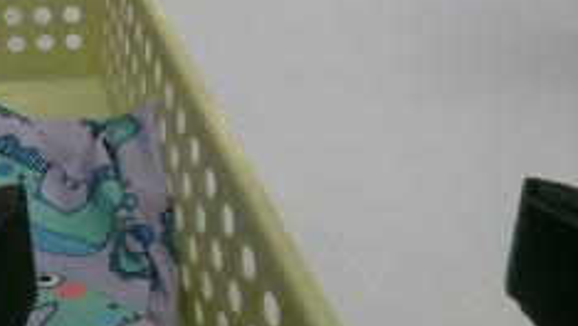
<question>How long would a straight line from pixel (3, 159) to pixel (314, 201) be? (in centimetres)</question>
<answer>Approximately 14.2cm</answer>
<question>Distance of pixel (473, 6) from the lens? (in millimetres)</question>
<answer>Approximately 493mm</answer>
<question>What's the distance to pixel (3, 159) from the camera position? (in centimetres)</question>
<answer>Approximately 20.1cm</answer>
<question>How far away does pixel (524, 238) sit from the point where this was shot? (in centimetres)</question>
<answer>Approximately 9.2cm</answer>
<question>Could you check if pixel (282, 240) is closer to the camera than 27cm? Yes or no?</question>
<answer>Yes</answer>
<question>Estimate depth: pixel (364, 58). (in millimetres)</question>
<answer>Approximately 383mm</answer>
